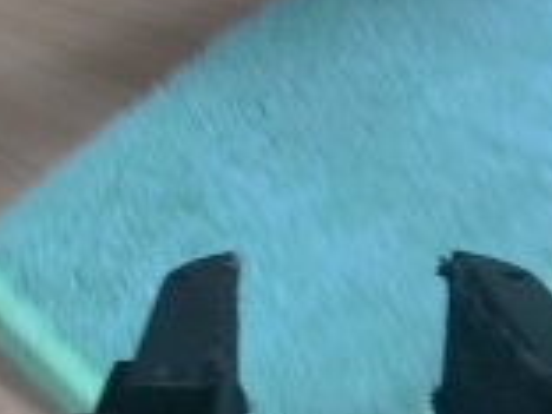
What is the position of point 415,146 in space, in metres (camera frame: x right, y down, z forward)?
(0.034, -0.014, 0.187)

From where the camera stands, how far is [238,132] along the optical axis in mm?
194

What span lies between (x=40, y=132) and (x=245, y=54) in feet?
0.234

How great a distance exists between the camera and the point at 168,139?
195 mm

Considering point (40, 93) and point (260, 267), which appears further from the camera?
point (40, 93)

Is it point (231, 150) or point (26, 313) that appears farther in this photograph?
point (231, 150)

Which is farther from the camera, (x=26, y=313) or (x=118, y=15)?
(x=118, y=15)

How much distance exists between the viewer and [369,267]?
6.58 inches

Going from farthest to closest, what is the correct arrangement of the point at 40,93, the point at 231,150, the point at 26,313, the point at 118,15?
the point at 118,15, the point at 40,93, the point at 231,150, the point at 26,313

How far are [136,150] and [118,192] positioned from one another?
1.3 cm

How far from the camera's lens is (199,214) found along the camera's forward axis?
182 mm

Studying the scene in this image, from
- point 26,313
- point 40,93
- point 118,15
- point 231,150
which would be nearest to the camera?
point 26,313

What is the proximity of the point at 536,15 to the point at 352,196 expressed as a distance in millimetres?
72

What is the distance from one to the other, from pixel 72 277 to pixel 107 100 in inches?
3.35

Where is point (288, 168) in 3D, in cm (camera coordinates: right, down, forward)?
(0.3, -0.9, 18.7)

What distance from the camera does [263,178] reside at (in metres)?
0.186

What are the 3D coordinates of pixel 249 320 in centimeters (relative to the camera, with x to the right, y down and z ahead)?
(-0.6, 2.4, 16.3)

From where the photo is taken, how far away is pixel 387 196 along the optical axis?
17.9cm

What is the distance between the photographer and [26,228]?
0.595 ft

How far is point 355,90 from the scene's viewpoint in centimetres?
19.9

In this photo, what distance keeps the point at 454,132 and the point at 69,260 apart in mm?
96

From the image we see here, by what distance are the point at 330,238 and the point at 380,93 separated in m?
0.045

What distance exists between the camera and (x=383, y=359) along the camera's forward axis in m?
0.151
